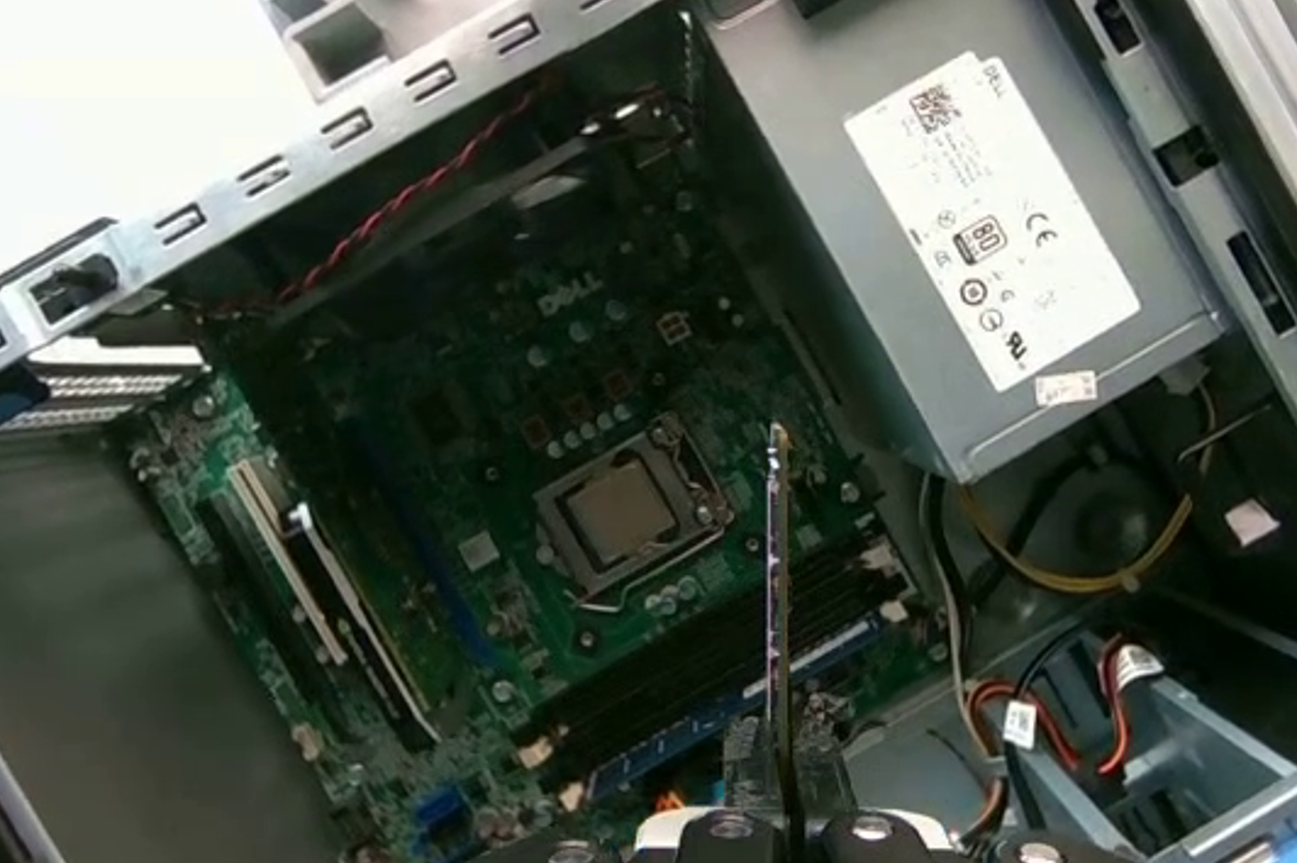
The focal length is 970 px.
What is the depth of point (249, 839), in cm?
32.6
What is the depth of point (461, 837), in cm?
37.4
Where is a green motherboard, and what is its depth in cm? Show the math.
Position in the image: (466, 510)
Opposite edges: (253, 664), (813, 387)
Size in pixels = √((813 - 253)² + (664 - 387)²) = 625 px
True size ≈ 24.4 cm
Depth = focal length × true size / size in pixels = 970 × 24.4 / 625 = 37.9 cm
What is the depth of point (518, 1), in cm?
22.2
